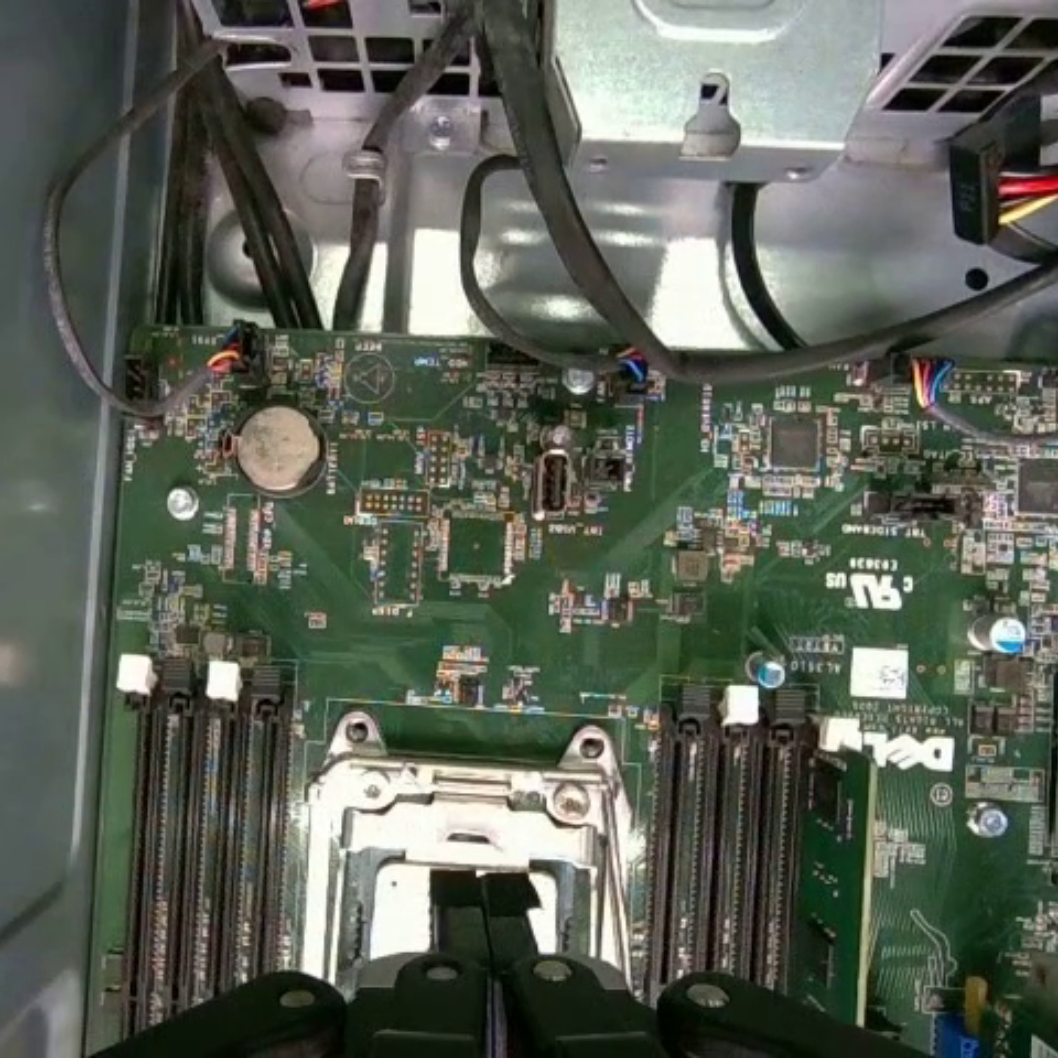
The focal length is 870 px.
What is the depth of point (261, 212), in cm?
22.3
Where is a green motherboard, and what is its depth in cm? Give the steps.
Location: (455, 545)
Edges: (118, 688), (1055, 695)
Size in pixels = √((1055 - 118)² + (695 - 688)²) = 937 px
Real size ≈ 21.7 cm
Distance from the camera = focal length × real size / size in pixels = 870 × 21.7 / 937 = 20.1 cm
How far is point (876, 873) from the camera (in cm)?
20.3
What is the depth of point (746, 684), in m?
0.206
